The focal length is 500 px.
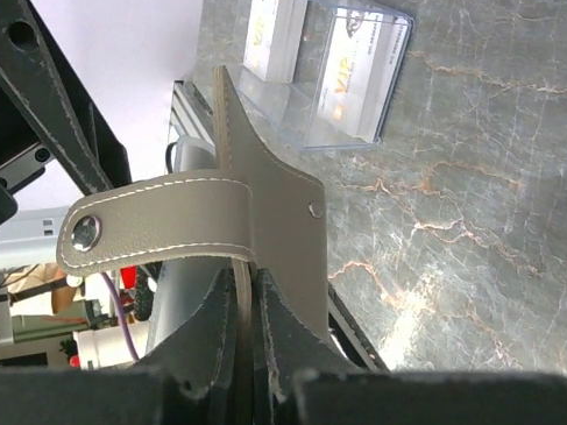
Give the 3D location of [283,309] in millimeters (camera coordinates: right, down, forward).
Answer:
(0, 21, 107)

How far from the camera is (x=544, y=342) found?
0.857 ft

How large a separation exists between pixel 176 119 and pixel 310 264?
0.706 meters

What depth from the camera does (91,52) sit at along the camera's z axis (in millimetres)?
726

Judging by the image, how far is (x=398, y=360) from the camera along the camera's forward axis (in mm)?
364

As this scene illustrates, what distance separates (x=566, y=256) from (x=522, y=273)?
26 mm

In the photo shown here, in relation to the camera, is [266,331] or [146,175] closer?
[266,331]

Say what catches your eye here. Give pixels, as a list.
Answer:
- clear plastic stand [307, 130]

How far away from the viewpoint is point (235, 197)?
0.123m

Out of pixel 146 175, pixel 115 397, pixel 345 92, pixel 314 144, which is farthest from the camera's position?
pixel 146 175

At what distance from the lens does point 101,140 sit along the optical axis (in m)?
0.193

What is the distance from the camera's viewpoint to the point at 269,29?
0.437m

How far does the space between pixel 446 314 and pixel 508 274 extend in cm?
5.6

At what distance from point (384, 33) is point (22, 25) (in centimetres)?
24.8

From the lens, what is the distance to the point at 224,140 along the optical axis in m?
0.135

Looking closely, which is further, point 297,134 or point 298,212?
point 297,134

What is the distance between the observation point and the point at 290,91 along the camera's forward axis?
472 millimetres

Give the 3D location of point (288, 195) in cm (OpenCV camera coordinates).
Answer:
(0.1, -0.5, 15.2)
